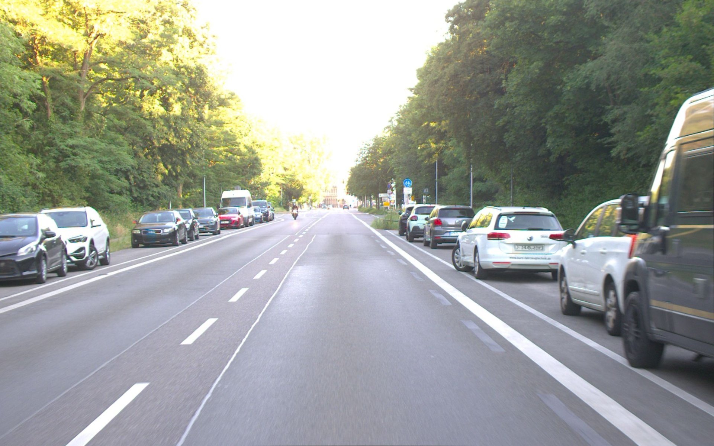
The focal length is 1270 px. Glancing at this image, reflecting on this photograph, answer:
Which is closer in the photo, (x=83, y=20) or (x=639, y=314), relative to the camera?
(x=639, y=314)

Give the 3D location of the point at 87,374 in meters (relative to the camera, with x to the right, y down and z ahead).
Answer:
(-2.45, 1.42, 11.68)

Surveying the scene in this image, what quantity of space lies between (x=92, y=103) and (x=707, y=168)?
62.5 meters

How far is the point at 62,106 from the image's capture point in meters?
67.9

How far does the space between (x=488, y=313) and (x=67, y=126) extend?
176ft

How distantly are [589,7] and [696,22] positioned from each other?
9.97 meters

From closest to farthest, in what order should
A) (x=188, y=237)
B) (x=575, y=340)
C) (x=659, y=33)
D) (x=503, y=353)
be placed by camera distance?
1. (x=503, y=353)
2. (x=575, y=340)
3. (x=659, y=33)
4. (x=188, y=237)

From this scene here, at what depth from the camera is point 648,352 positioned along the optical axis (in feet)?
38.3

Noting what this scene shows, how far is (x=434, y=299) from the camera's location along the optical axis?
19.8 metres

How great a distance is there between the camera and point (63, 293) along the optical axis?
923 inches

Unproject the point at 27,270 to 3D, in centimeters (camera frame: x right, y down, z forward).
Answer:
(-670, 105, 2612)

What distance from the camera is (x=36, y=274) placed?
2612 centimetres

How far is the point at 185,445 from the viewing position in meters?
8.04

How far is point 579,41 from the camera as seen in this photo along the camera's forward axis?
42.2 meters

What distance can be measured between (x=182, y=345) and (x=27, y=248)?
1352 cm

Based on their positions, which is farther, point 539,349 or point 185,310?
point 185,310

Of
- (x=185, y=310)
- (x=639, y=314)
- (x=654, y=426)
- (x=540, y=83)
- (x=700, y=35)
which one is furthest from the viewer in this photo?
(x=540, y=83)

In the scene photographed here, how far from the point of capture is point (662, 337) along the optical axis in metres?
11.2

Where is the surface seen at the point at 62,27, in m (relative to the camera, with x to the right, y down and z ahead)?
(-14.87, -9.67, 64.93)

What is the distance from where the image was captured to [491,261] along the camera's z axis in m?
25.0

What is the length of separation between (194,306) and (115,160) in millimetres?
59377

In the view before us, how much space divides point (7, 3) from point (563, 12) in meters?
25.5

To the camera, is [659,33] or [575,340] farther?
[659,33]
